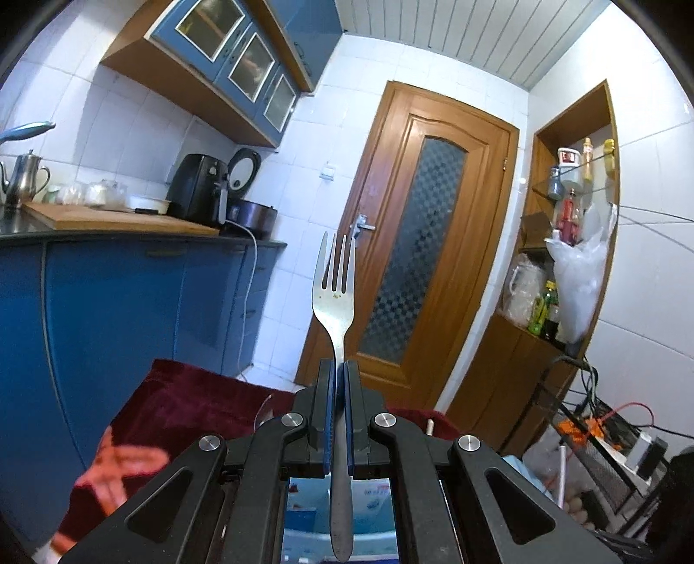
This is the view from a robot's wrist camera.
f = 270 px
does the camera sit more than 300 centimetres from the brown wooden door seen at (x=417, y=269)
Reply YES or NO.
NO
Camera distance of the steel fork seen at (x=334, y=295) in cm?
Approximately 14.3 centimetres
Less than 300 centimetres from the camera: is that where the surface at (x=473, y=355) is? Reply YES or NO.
YES
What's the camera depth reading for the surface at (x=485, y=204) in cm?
Approximately 126.6 centimetres
